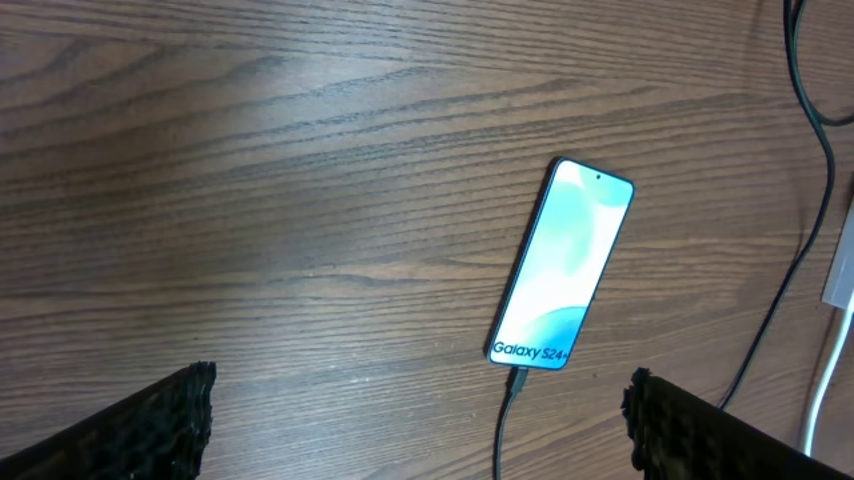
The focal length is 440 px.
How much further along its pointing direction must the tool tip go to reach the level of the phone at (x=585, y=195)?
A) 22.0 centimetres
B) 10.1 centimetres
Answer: A
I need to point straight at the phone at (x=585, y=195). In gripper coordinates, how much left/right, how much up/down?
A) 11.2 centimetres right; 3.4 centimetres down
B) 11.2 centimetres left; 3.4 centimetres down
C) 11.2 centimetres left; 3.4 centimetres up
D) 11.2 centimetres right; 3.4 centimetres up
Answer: A
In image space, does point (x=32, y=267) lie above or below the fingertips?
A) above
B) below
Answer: A
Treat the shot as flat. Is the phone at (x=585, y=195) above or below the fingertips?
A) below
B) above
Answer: B
